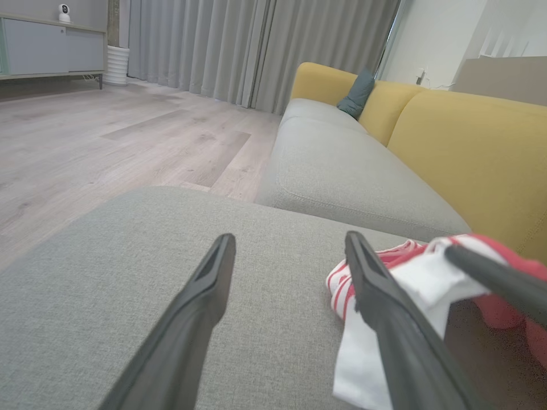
From where this photo was taken, how far away is point (371,61)?
A. 10.9 feet B. 6.3 feet
A
Camera distance of point (227,253)?
A. 0.1 feet B. 0.2 feet C. 0.3 feet
C
Please tell me whether the garment at (420,279) or point (347,86) is farther from the camera.
A. point (347,86) B. the garment at (420,279)
A
Point (196,115) — depth?
A. 13.1 feet B. 8.4 feet C. 20.2 feet
B
Between point (29,233) and point (236,113), which is nearer the lens?
A. point (29,233) B. point (236,113)
A
